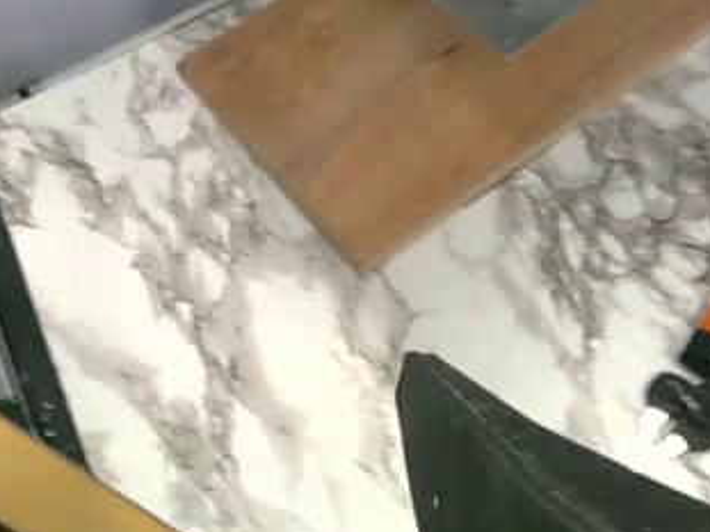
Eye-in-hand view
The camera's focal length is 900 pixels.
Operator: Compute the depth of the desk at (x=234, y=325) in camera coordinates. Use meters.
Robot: about 0.552 meters
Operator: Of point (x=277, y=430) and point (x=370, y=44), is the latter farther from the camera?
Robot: yep
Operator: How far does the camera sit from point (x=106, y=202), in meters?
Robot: about 0.606 meters
